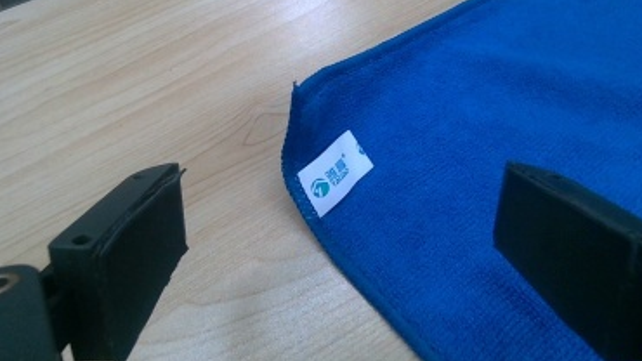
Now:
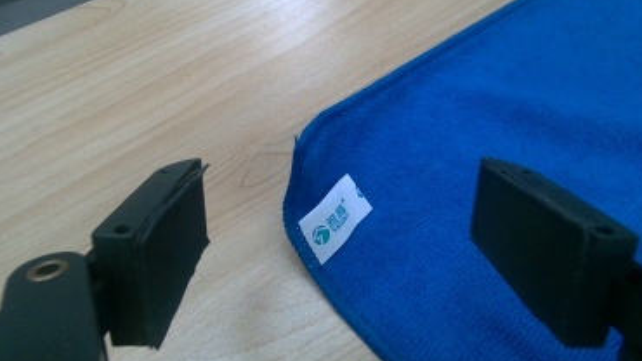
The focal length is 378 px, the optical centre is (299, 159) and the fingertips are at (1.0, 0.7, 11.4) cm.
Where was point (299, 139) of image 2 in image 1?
[298, 86]
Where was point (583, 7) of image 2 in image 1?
out of view
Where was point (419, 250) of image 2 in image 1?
[419, 207]
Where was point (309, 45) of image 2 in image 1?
[317, 14]
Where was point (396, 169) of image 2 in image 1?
[399, 129]
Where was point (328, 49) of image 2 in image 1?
[336, 17]
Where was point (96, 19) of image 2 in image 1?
out of view
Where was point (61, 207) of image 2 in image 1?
[69, 161]
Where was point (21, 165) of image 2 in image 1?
[33, 122]
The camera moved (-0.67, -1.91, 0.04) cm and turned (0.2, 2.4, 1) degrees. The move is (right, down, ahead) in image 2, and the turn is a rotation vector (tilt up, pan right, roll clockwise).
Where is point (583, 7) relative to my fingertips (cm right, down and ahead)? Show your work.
Same point in image 1: out of view, so can't triangulate
Depth ≈ 24.1 cm
Right of the camera ≈ 18.4 cm
Down from the camera ≈ -9.8 cm
Offset = (right, down, depth) - fingertips = (18.4, -9.8, 24.1) - (1.0, 0.7, 11.4) = (17.4, -10.5, 12.7) cm
Between the fingers? no
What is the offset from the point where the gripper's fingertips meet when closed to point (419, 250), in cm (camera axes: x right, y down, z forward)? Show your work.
Same point in image 1: (419, 207)
Lens distortion: small
With the camera's turn undone = (419, 207) rotated by (-0.2, -2.4, -1) degrees = (403, 206)
Disparity in y = 206 - 250 = -44 px
Pixels from centre = 206 - 159 = 47 px
Depth = (focal length * move down - pixels from centre * move ahead) / disparity = (378 * (-1.91) - 47 * 0.04) / (-44) = (-721.98 - 1.88) / (-44) = -723.86 / (-44) = 16.5 cm
Right of the camera = (x - centre x) * depth / focal length = (419 - 299) * 16.5 / 378 = 5.2 cm
Down from the camera = (y - centre y) * depth / focal length = (250 - 159) * 16.5 / 378 = 4.0 cm
Offset = (right, down, depth) - fingertips = (5.2, 4.0, 16.5) - (1.0, 0.7, 11.4) = (4.2, 3.3, 5.1) cm
Between the fingers? no
